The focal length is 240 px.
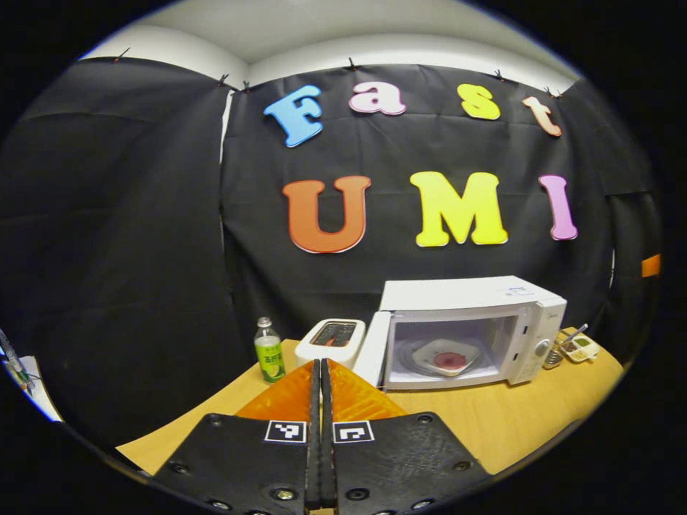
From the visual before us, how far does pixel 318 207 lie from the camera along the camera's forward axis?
750 mm

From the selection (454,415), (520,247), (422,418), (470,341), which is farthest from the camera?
(520,247)

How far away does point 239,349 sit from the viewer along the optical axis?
76.0 cm

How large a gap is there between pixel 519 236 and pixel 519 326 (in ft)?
1.556

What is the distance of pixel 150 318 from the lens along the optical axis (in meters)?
0.514

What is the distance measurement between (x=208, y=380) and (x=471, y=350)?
88.2 centimetres

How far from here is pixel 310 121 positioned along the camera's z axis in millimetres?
741

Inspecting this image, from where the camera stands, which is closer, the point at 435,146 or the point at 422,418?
the point at 422,418

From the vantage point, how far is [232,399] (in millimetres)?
373

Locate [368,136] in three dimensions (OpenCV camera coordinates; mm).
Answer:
(95, -490, 718)

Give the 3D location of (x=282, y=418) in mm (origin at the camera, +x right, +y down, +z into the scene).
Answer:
(-24, 77, 73)

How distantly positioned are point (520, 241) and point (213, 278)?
3.552 ft

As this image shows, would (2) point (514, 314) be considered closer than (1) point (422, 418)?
No

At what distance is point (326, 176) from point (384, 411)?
774mm

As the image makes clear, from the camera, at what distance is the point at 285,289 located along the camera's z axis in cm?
75.1

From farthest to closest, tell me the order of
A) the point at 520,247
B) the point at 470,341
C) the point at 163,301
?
the point at 520,247 → the point at 163,301 → the point at 470,341

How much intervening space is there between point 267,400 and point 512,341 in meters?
0.475

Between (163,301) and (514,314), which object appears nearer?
(514,314)

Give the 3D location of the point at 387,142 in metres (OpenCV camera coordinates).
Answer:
(0.162, -0.458, 0.709)

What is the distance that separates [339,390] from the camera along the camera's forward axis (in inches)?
3.96

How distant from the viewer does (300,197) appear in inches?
29.41

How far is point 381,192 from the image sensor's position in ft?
2.379

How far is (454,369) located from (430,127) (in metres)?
0.859
